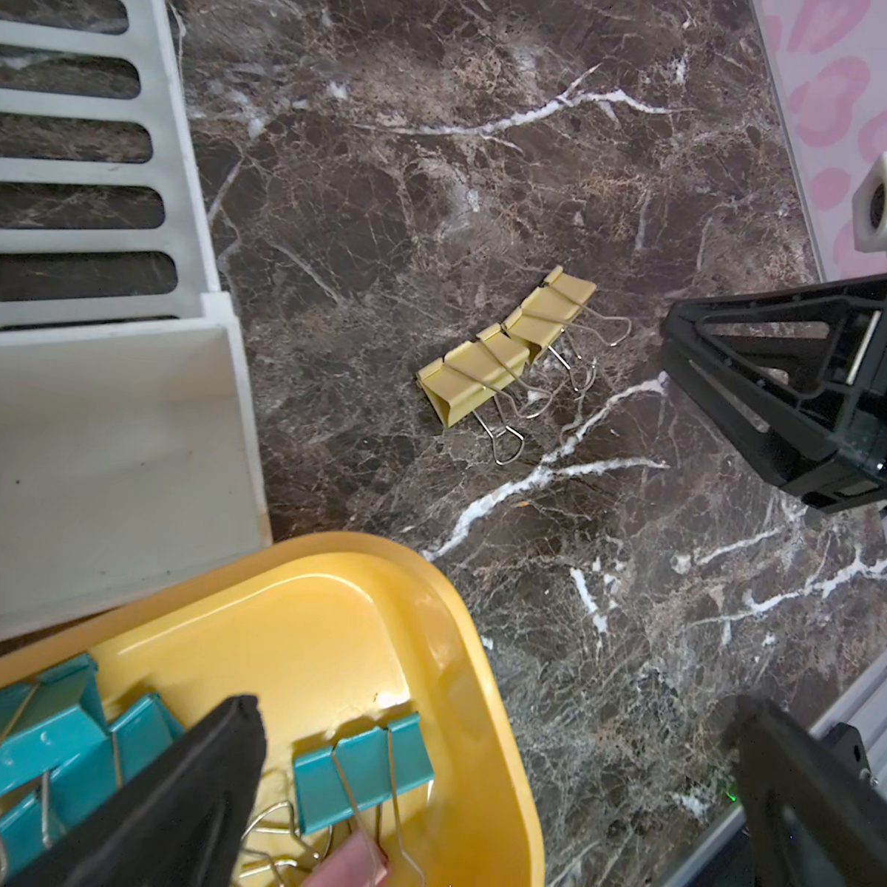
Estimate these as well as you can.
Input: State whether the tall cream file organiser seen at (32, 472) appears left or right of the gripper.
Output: left
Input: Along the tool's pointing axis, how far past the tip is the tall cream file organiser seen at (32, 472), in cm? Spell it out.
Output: eight centimetres
